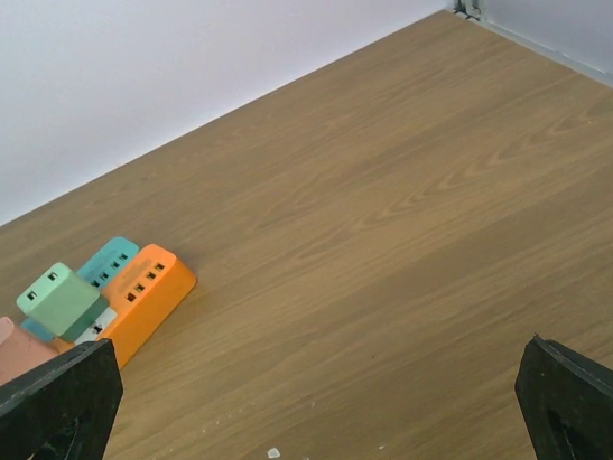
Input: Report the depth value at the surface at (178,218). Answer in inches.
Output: 17.6
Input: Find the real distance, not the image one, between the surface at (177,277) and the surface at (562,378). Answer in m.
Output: 0.312
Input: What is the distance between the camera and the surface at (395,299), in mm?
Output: 291
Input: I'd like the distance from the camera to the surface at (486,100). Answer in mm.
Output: 398
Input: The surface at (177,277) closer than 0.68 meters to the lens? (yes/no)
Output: Yes
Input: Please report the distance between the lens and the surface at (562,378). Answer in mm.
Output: 80
